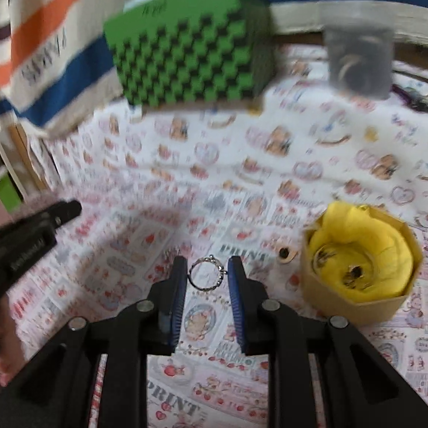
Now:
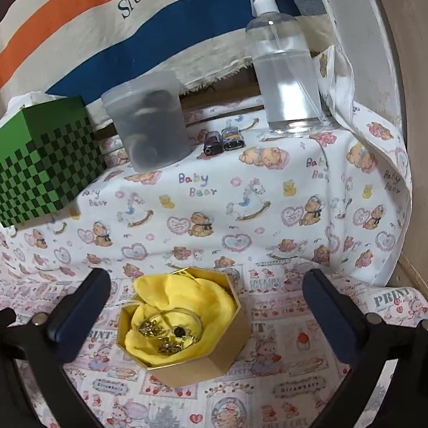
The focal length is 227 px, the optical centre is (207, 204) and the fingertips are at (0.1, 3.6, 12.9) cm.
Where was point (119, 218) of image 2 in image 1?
[311, 131]
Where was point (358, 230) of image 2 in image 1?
out of view
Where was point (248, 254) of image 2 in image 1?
[402, 210]
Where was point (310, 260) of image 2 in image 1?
out of view
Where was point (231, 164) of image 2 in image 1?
out of view
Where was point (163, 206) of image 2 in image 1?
[364, 137]
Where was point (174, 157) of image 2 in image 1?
[377, 94]
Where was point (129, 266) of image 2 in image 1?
[289, 183]
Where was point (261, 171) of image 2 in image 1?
out of view
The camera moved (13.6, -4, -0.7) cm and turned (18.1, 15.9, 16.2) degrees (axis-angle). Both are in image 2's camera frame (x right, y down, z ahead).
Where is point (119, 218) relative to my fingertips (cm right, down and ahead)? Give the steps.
Match in image 1: (311, 131)
Lens distortion: too large to triangulate
Depth by eye ≈ 25.9 cm
Right of the camera ≈ -10.6 cm
Down from the camera ≈ 1.7 cm
From the fingertips = (right, down, depth) − fingertips = (-10.6, 1.7, 25.9) − (0.1, 3.6, 12.9) = (-10.7, -1.9, 13.0) cm
Would closing now pinch that exact spot? no
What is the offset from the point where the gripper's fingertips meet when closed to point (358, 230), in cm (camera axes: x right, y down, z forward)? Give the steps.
Match in image 1: out of view, so can't triangulate
Depth by eye ≈ 24.4 cm
Right of the camera ≈ 19.5 cm
Down from the camera ≈ 3.3 cm
From the fingertips = (right, down, depth) − fingertips = (19.5, 3.3, 24.4) − (0.1, 3.6, 12.9) = (19.4, -0.3, 11.5) cm
Would closing now pinch that exact spot? no
